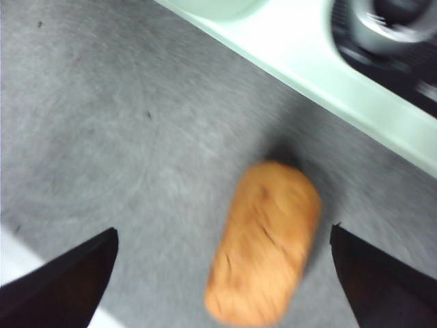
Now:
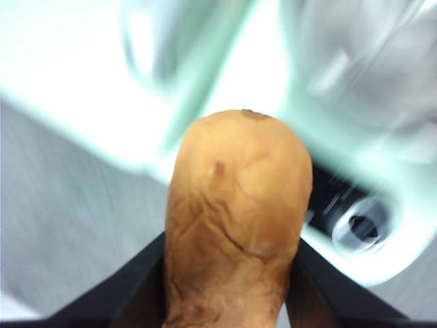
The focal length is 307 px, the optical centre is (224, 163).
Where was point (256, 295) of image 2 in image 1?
moved
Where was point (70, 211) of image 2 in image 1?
[94, 121]
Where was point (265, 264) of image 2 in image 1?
moved
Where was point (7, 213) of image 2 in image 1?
[12, 119]
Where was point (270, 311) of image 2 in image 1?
moved
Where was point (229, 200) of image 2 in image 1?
moved
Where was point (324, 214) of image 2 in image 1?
out of view
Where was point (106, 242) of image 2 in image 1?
[137, 169]
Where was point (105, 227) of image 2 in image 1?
[139, 147]
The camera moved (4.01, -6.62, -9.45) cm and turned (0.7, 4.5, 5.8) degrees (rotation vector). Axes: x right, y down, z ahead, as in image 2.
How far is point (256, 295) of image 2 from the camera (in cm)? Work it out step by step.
Same point in image 1: it moved, so can't triangulate
Depth ≈ 9.4 cm
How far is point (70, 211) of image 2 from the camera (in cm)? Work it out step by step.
Same point in image 1: (94, 121)
Lens distortion: small
With the camera's turn undone = (94, 121) rotated by (-0.7, -4.5, -5.8) degrees = (61, 138)
Parallax in y = 138 − 211 = -73 px
Pixels from centre = 138 − 163 = -25 px
Depth = (focal length × move down − pixels from centre × move ahead) / parallax = (307 × (-6.62) − (-25) × (-9.45)) / (-73) = (-2032.34 − 236.25) / (-73) = -2268.59 / (-73) = 31.1 cm
